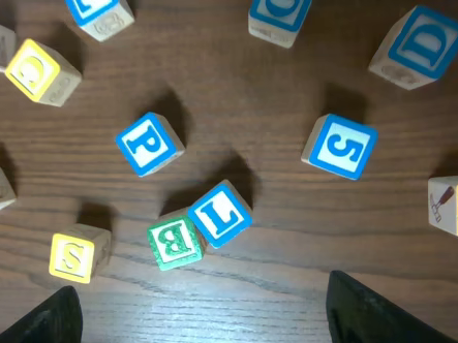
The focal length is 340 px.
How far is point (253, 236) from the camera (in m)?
0.23
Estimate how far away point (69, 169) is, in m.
0.25
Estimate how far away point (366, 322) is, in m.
0.07
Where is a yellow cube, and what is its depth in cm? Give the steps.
Location: (83, 243)
Edges: (73, 280), (85, 225)
Size in the image = sqrt((85 - 73)^2 + (280 - 225)^2) = 56 px
Actual size: about 3.8 cm
Depth = focal length * actual size / size in the image = 340 * 3.8 / 56 = 23.1 cm
